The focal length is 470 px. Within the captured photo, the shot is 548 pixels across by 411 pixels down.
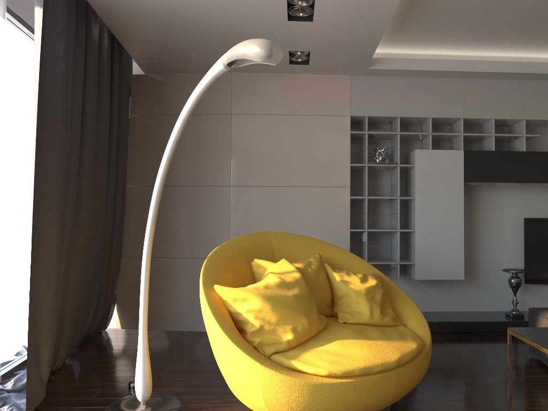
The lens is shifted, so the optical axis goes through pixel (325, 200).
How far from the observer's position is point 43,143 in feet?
9.27

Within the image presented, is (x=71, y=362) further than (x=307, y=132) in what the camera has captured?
No

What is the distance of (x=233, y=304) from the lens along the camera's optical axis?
247cm

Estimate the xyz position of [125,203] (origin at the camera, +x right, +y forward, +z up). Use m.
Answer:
(-1.89, 4.45, -0.03)

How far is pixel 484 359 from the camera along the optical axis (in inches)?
145

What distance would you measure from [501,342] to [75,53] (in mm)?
4126

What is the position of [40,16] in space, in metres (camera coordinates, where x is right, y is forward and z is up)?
(-1.61, 2.65, 1.04)

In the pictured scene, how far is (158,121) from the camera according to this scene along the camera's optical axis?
4614mm

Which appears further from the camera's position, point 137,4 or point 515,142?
point 515,142

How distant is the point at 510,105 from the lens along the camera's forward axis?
4725 mm

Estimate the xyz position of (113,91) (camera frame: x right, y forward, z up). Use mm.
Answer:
(-1831, 4067, 947)

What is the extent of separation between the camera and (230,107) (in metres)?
4.54

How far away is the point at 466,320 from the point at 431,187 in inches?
52.5

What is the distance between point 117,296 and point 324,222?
2.15m

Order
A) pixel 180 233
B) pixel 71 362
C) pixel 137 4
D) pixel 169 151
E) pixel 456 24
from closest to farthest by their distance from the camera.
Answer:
pixel 169 151
pixel 137 4
pixel 71 362
pixel 456 24
pixel 180 233

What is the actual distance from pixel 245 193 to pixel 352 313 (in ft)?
6.66

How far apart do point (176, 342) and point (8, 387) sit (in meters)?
1.43

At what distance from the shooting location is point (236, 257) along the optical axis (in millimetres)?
2914

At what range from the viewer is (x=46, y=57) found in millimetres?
2872

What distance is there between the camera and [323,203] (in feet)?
15.0

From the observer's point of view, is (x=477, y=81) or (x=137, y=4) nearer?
(x=137, y=4)

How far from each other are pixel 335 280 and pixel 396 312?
0.50 metres

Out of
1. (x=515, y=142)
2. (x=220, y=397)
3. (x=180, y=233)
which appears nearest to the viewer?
(x=220, y=397)
